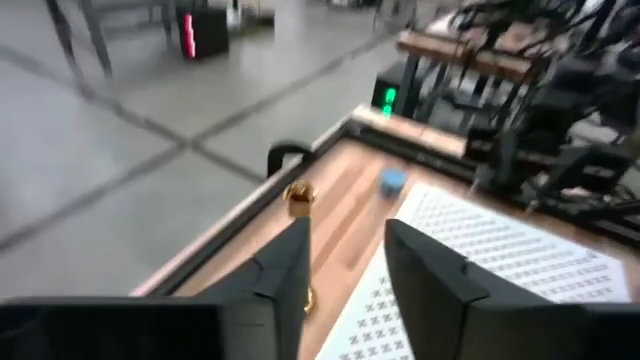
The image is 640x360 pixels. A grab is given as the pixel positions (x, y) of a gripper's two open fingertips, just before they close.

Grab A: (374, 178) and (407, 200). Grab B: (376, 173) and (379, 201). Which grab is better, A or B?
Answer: A

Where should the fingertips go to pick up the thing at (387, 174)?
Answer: [[374, 183], [407, 192]]

